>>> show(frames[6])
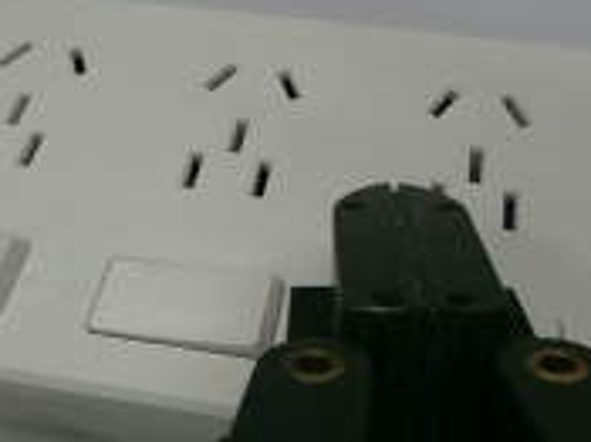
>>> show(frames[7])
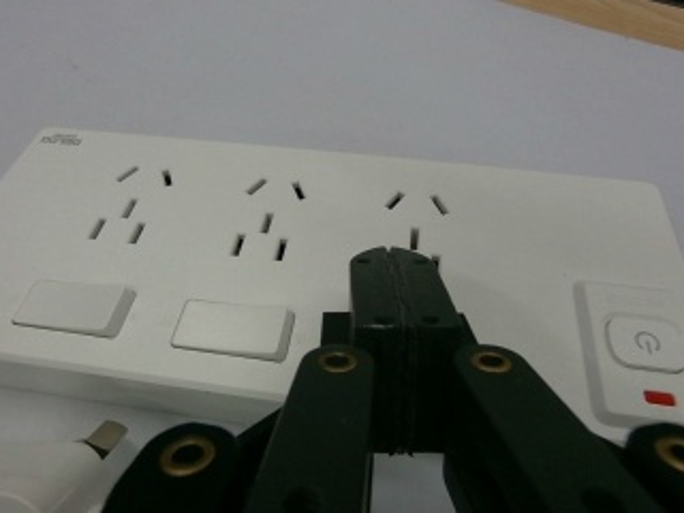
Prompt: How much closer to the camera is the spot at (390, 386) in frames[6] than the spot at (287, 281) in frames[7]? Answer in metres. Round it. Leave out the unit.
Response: 0.05

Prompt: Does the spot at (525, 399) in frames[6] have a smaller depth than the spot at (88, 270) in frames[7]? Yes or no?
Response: Yes

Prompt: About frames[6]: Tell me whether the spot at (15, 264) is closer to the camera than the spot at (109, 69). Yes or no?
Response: Yes

